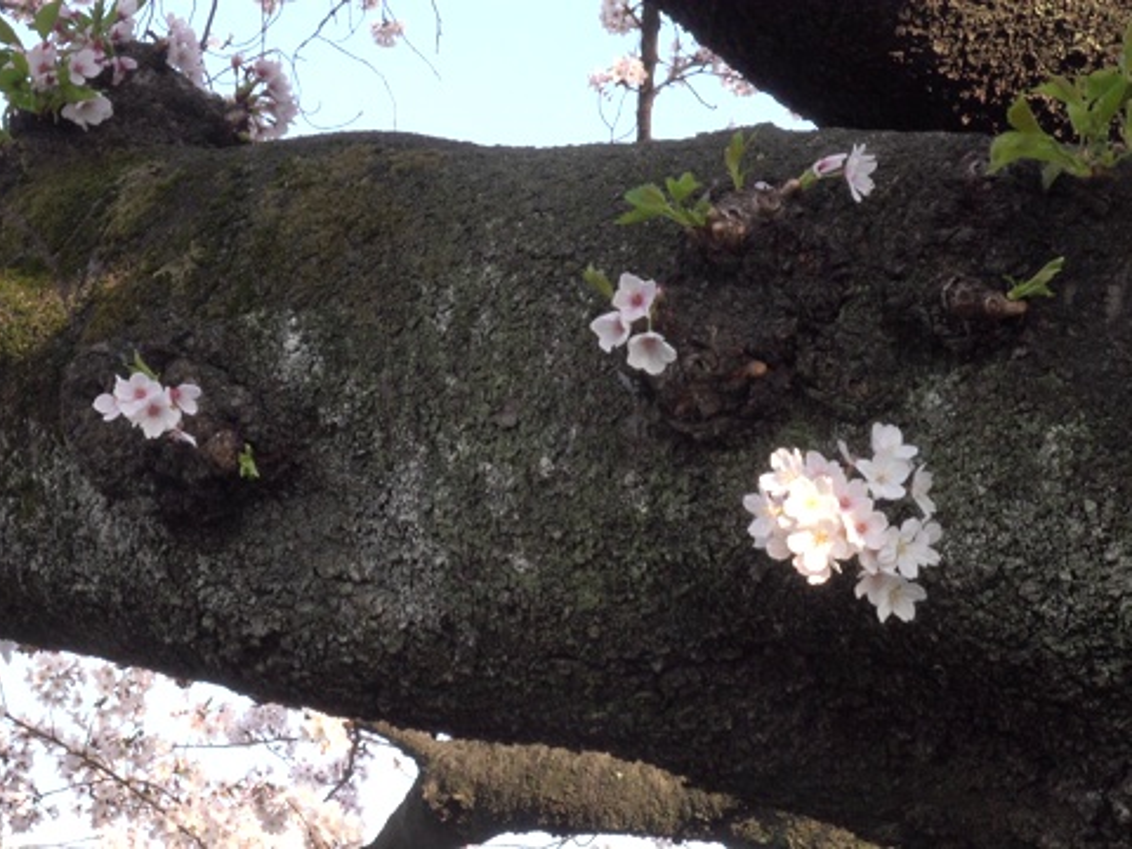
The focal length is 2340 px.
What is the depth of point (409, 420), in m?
1.382
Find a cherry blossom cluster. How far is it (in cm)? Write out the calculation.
Position in the image: (850, 520)
Opposite edges: (760, 477), (937, 560)
Size in pixels = sqrt((937 - 760)^2 + (560 - 477)^2) = 195 px
True size: about 10.2 cm
Distance = focal length * true size / size in pixels = 2340 * 10.2 / 195 = 122.4 cm
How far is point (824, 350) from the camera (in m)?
1.287
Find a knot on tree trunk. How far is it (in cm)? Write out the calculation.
Position in the image: (166, 456)
Opposite edges: (62, 387), (274, 486)
Size in pixels = sqrt((274 - 62)^2 + (486 - 387)^2) = 234 px
True size: about 14.2 cm
Distance = focal length * true size / size in pixels = 2340 * 14.2 / 234 = 142.0 cm
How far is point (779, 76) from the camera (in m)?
1.728
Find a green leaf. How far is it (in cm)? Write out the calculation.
Position in the image: (1027, 149)
Opposite edges: (991, 147), (1076, 159)
Size in pixels = sqrt((1076 - 991)^2 + (159 - 147)^2) = 86 px
True size: about 4.6 cm
Distance = focal length * true size / size in pixels = 2340 * 4.6 / 86 = 125.2 cm
